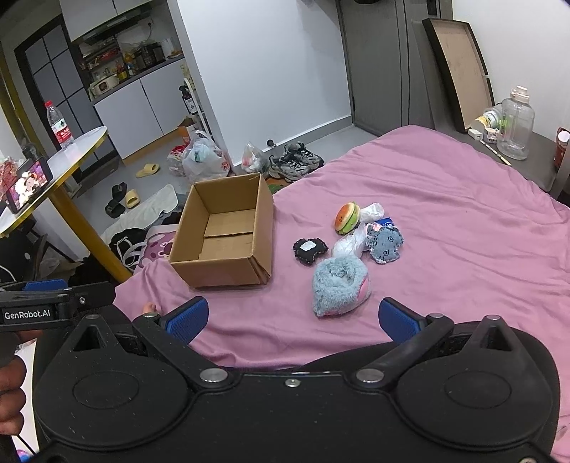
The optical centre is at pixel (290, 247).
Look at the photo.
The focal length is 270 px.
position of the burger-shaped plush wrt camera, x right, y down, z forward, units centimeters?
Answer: (9.8, -3.6, 45.2)
